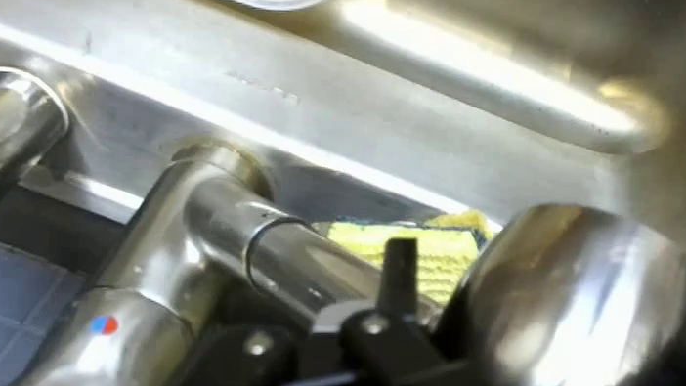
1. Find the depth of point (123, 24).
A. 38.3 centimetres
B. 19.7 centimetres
A
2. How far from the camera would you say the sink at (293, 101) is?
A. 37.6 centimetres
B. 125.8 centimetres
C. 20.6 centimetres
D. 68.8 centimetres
A
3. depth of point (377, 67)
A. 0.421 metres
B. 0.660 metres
A
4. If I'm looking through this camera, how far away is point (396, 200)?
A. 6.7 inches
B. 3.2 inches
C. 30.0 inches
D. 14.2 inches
D
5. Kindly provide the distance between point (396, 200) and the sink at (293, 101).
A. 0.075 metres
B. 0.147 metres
A
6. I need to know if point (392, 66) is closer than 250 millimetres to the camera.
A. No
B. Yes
A
